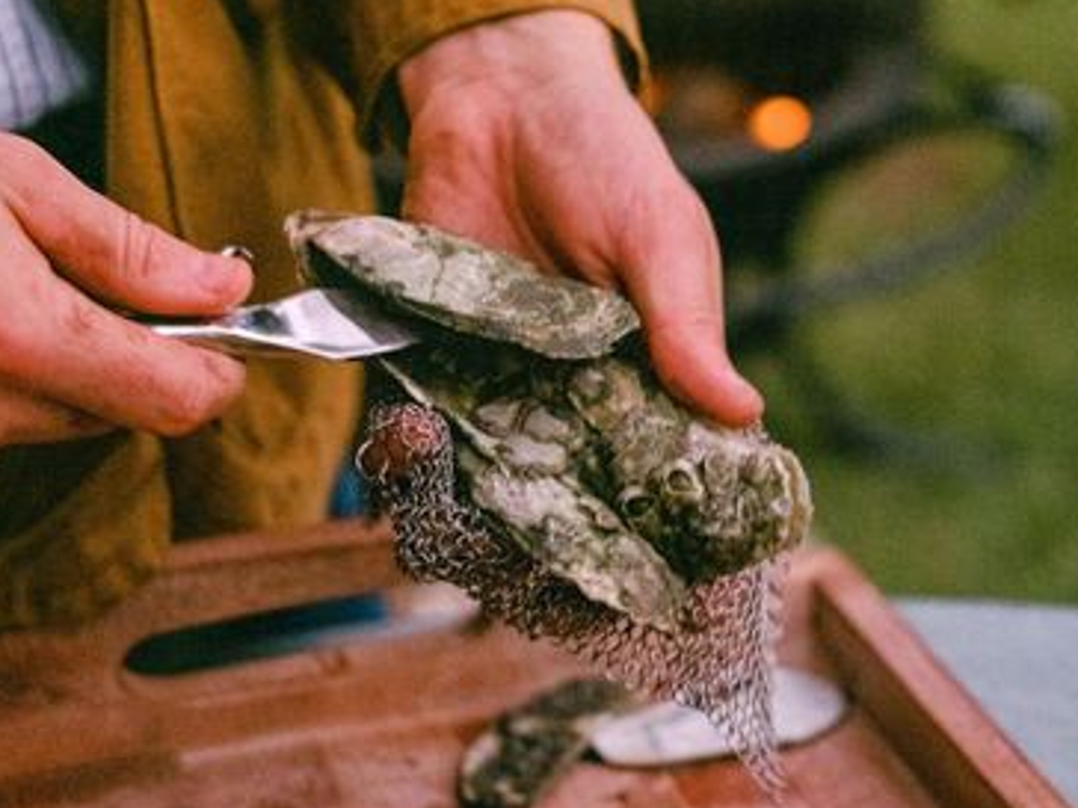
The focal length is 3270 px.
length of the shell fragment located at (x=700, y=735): 8.2 centimetres
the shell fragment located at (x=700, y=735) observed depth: 102.8 centimetres
